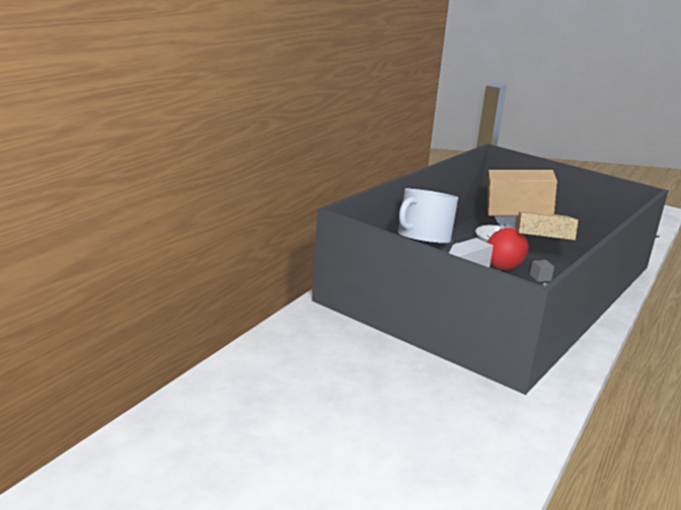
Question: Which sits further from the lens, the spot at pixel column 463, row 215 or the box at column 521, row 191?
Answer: spot at pixel column 463, row 215

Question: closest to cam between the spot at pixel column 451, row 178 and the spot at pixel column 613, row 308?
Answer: spot at pixel column 613, row 308

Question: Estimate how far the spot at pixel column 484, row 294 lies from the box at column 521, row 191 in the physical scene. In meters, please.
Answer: 0.42

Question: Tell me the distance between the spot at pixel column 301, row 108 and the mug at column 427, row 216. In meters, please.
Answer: 0.44

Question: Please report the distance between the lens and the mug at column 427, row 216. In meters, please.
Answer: 1.21

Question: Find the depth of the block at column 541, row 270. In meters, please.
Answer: 1.38

